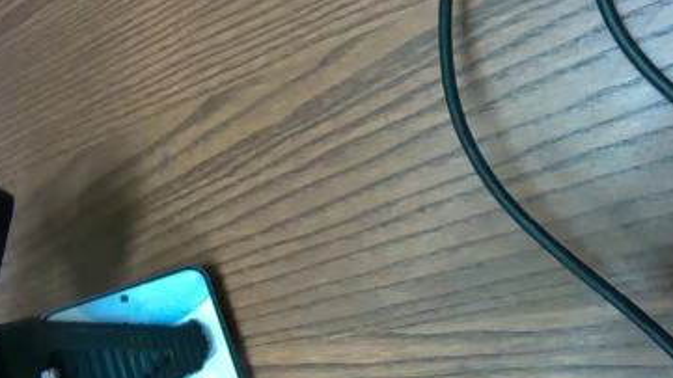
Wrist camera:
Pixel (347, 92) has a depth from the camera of 0.248 m.
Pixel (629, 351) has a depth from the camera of 0.200 m.
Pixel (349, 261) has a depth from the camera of 0.256 m.
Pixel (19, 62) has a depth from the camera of 0.359 m.
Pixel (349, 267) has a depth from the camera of 0.256 m.
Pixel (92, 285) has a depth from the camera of 0.344 m.
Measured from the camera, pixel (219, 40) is 0.281 m away.
